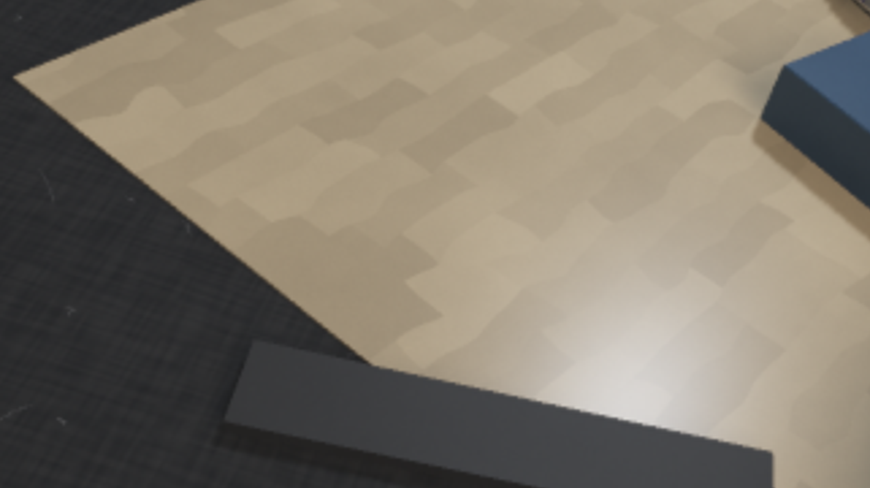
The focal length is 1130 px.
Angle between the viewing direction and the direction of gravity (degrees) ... 46
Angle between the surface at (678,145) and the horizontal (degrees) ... 0
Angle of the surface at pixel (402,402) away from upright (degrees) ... 90
